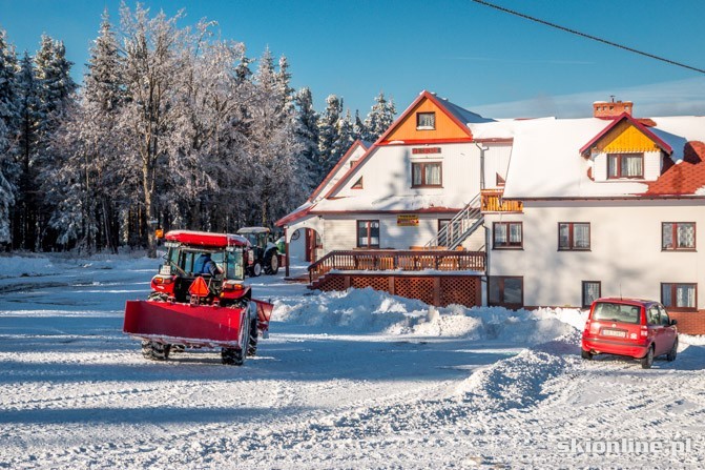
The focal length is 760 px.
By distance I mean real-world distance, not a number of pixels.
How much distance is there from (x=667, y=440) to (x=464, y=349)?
1051cm

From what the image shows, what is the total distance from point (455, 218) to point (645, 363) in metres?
17.8

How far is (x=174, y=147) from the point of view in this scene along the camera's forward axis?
158 feet

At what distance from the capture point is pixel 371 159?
3975cm

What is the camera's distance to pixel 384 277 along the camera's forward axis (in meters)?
34.0

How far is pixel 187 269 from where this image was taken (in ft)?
51.5

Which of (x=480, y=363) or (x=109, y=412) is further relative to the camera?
(x=480, y=363)

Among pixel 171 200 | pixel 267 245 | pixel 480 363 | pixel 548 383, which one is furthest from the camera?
pixel 171 200

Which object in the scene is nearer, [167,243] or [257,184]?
[167,243]

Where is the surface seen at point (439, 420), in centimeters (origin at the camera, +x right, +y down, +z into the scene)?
(119, 253, 1038)

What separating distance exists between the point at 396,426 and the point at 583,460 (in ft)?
8.07

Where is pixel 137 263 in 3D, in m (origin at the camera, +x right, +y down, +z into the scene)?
(-13.01, 1.71, 45.84)

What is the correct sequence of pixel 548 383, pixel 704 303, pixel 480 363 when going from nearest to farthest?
pixel 548 383 → pixel 480 363 → pixel 704 303

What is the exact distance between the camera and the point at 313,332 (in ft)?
72.4

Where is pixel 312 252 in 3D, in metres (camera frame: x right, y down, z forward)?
(-2.61, 1.17, 49.53)

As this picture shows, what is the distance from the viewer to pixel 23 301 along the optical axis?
27.2 metres

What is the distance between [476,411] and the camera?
36.3 feet

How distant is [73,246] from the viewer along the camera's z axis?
6744 cm

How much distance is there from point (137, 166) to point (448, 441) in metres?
45.5

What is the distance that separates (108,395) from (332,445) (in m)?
4.44

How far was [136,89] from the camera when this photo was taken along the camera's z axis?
48.0 metres

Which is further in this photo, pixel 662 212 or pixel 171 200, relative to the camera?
pixel 171 200

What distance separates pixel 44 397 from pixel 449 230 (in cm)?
2692
